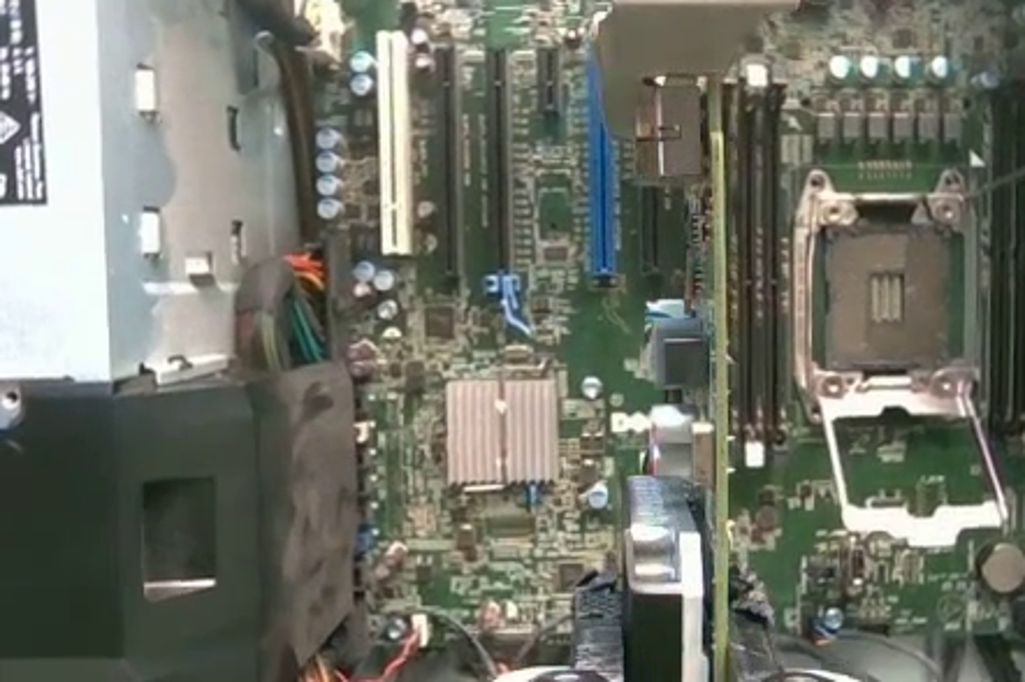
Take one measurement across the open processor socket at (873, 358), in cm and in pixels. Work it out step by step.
True size ~ 7.9 cm
Opposite edges: (793, 365), (980, 350)
Apparent size = sqrt((980 - 793)**2 + (365 - 350)**2) = 188 px
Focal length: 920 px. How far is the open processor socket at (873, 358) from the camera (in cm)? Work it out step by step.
Distance = focal length * true size / apparent size = 920 * 7.9 / 188 = 38.7 cm
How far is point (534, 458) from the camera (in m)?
0.371
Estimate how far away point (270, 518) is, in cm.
26.6
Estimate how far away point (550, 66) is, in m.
0.363
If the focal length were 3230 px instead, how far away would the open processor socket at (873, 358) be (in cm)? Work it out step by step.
Distance = focal length * true size / apparent size = 3230 * 7.9 / 188 = 135.7 cm
